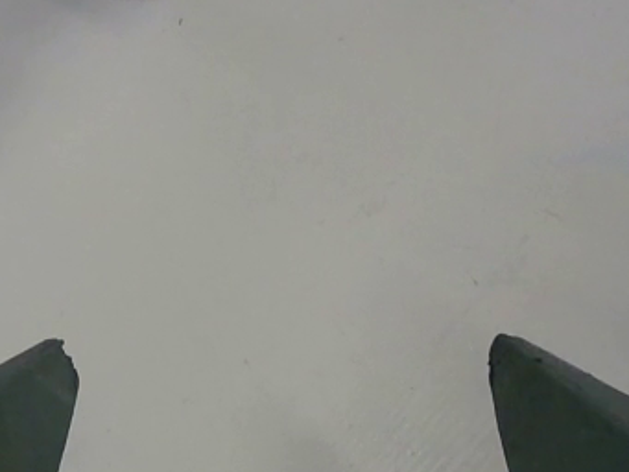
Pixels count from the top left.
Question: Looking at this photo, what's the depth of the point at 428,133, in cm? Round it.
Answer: Looks like 35 centimetres.

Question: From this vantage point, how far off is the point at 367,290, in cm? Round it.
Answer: Approximately 33 centimetres.

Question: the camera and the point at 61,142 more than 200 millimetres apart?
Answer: Yes.

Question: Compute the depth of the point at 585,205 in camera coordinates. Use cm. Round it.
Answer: 30 centimetres, roughly.

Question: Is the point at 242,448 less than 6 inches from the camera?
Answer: No.

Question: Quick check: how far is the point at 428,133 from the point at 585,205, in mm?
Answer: About 86 millimetres.

